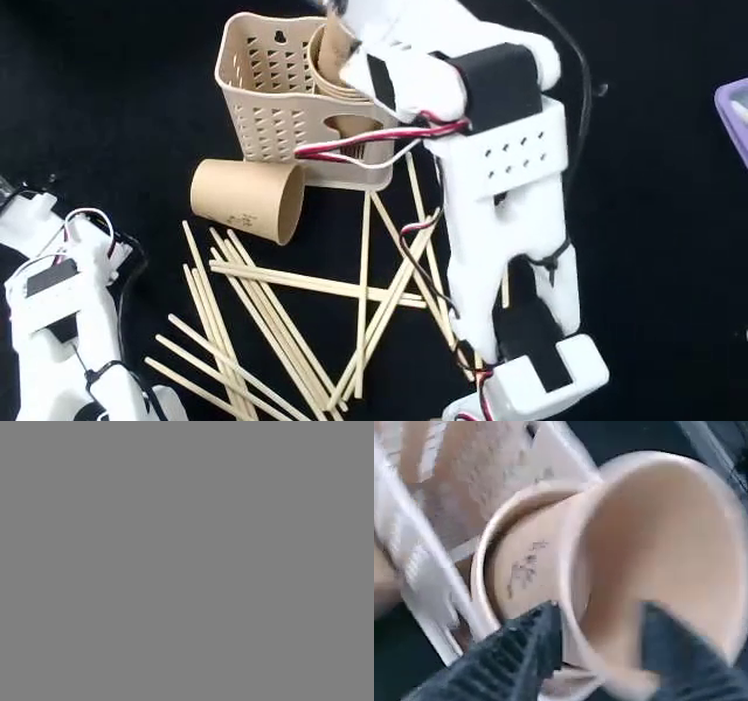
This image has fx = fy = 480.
Q: Depth to the point at <613, 436>, please.
A: 399 mm
Q: Please tell me whether the point at <374, 529> or the point at <425, 635> is farther from the camera.
A: the point at <425, 635>
Q: Based on this photo, what's the distance between the point at <388, 665> and the point at <374, 628>?
A: 24 mm
Q: depth of the point at <696, 587>
A: 180 mm
